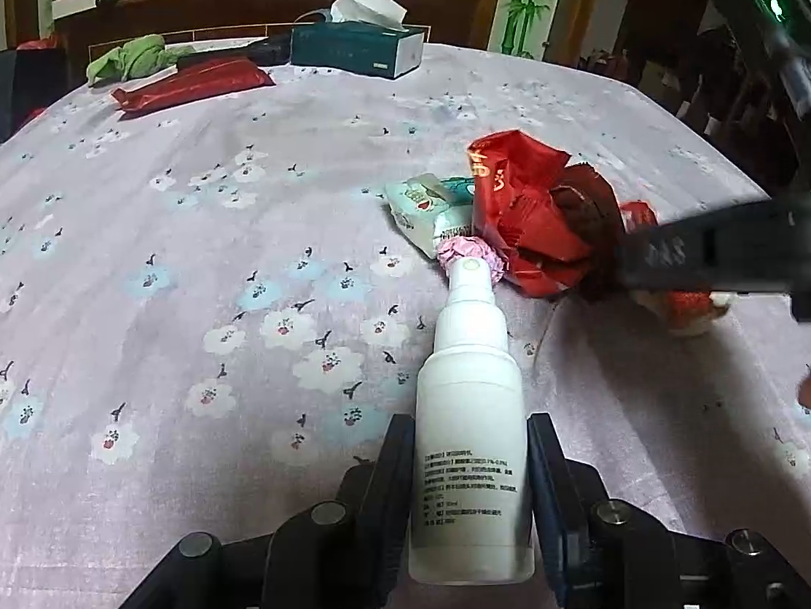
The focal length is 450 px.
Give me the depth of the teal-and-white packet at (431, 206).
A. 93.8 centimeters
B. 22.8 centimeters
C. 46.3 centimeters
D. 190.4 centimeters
B
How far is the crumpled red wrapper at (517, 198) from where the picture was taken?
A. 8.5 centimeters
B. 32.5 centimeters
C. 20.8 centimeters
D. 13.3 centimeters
C
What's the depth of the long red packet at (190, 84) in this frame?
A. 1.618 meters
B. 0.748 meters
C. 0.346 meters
C
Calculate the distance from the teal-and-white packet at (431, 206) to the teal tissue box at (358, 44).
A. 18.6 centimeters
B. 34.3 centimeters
B
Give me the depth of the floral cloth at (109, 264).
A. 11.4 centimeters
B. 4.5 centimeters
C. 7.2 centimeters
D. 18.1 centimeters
D
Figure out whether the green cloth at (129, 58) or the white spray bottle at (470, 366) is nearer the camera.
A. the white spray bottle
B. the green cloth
A
